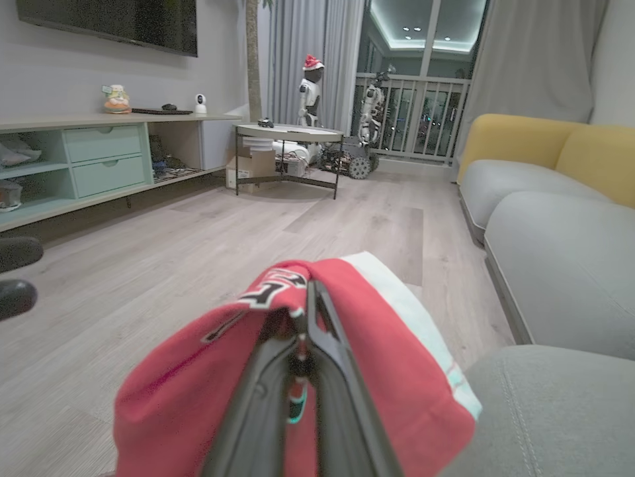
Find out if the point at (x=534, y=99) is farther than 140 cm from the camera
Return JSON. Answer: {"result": true}
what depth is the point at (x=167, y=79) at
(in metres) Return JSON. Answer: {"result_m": 2.253}
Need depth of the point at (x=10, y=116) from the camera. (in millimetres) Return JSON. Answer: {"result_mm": 1410}
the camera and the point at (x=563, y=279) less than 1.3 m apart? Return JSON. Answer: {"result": true}
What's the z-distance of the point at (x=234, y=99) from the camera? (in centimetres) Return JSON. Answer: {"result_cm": 302.8}
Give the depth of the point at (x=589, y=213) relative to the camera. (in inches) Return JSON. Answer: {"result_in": 45.2}
